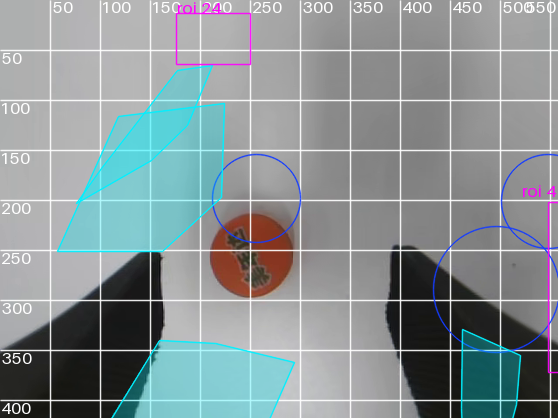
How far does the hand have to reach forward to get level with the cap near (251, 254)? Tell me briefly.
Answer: 0.024 m along the approach axis.
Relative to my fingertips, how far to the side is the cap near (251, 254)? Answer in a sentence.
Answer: It's 0.008 m to the left.
